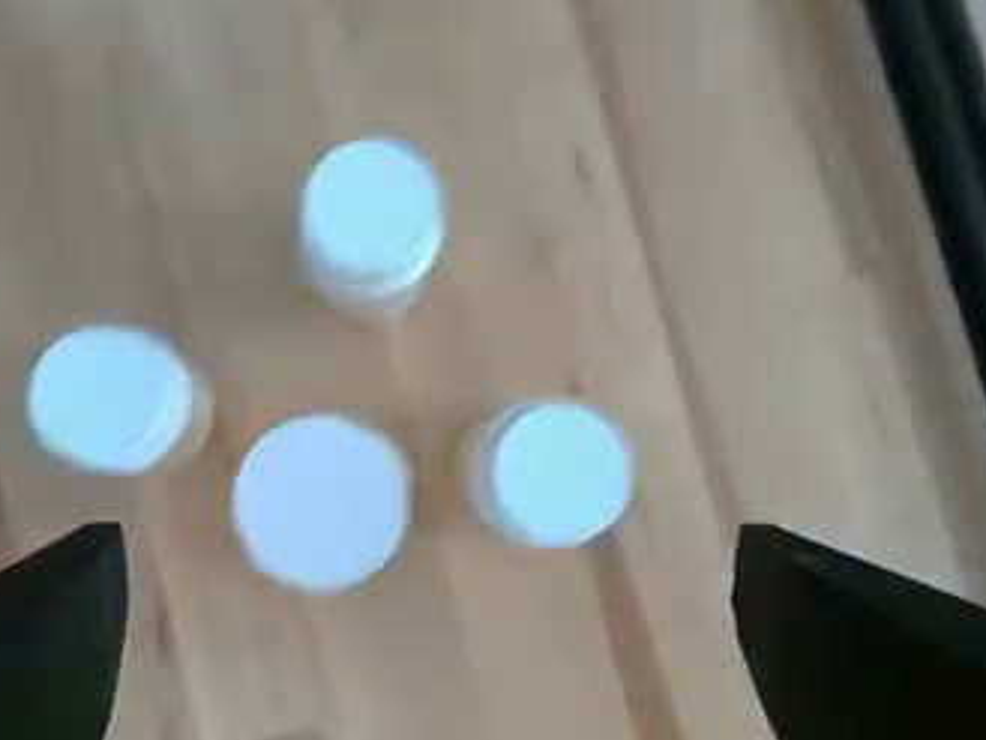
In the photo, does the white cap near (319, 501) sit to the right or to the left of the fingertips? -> left
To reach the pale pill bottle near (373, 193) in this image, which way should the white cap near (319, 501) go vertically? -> up
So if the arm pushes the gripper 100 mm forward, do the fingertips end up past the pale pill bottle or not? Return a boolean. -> false
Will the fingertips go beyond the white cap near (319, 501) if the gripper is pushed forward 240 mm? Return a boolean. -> true
